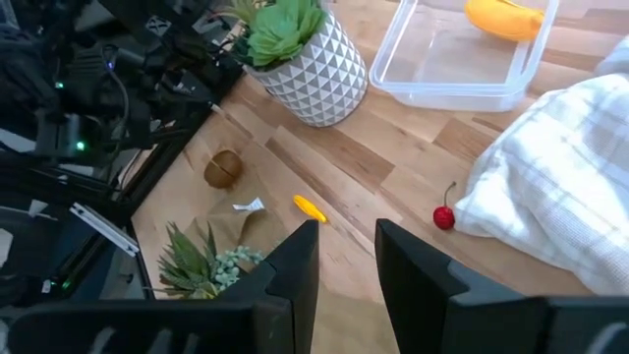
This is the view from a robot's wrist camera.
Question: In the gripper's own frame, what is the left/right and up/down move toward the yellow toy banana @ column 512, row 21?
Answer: 0.193 metres to the right and 0.093 metres up

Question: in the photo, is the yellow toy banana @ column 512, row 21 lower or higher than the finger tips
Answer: higher

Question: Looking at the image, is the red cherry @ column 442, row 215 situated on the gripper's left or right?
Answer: right

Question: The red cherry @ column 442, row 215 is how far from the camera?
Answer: 0.309 metres

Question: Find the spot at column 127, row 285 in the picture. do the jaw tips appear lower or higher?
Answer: higher

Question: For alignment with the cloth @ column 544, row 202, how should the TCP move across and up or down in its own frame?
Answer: 0.166 metres to the right and 0.050 metres down

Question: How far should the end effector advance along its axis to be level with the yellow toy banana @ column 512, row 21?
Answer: 0.277 metres

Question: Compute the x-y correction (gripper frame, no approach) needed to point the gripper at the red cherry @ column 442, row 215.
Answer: 0.107 metres to the right and 0.088 metres down

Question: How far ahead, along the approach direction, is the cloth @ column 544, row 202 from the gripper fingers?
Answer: 0.131 metres

